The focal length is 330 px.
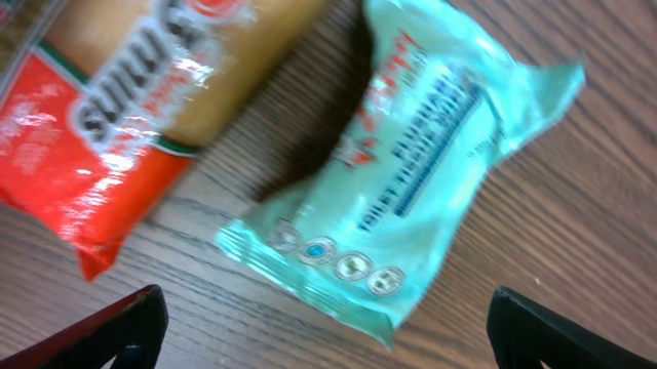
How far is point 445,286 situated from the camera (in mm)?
160

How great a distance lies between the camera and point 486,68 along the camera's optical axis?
0.101 metres

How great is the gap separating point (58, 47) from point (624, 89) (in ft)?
0.681

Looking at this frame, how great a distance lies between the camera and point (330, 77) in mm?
136

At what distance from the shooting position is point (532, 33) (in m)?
0.131

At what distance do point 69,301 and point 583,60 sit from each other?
10.23 inches

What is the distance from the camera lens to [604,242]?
0.153m

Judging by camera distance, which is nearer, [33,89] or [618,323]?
[33,89]

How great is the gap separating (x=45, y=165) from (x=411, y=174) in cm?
12.3

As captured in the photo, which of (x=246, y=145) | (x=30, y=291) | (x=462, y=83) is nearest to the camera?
(x=462, y=83)

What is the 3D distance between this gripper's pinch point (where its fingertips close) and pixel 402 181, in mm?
44

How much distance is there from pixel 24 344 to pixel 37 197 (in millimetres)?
112

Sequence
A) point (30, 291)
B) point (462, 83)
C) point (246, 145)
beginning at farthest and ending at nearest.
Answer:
point (30, 291) > point (246, 145) > point (462, 83)

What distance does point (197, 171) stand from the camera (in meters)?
0.148

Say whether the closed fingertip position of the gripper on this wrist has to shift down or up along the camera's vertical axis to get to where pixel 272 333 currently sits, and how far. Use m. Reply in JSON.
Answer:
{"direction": "down", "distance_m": 0.042}

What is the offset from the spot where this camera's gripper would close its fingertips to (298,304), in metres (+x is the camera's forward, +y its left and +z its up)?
(0.070, 0.013, -0.026)

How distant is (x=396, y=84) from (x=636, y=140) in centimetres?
12.0

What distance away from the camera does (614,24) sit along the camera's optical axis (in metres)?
0.129

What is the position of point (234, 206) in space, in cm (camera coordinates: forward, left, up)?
(15.1, 4.1, -1.1)

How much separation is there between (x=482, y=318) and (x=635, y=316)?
0.074m

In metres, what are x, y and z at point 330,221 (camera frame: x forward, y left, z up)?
(0.106, -0.001, -0.012)

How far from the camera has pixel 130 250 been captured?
15.8 centimetres

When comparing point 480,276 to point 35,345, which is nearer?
point 35,345

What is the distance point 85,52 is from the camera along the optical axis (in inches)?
3.94

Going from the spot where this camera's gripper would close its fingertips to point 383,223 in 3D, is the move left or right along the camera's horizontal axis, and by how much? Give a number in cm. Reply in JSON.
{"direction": "right", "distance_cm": 1.9}

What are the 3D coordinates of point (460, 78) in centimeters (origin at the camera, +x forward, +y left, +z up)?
(9.9, -4.0, 3.1)

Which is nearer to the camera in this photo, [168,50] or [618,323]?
[168,50]
